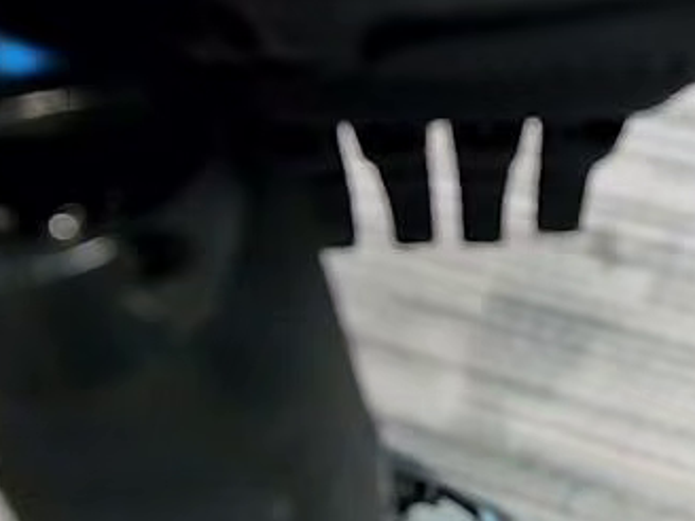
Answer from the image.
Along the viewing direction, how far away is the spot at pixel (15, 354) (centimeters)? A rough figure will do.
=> About 8 centimeters.
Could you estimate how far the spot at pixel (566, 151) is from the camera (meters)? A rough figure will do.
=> About 0.09 meters.
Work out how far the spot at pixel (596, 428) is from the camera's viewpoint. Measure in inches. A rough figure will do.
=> About 19 inches.
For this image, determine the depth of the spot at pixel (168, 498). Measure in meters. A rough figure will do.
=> About 0.09 meters.
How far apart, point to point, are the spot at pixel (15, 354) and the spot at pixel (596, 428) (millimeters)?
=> About 497 millimeters.
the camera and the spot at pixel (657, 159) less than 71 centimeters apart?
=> Yes.
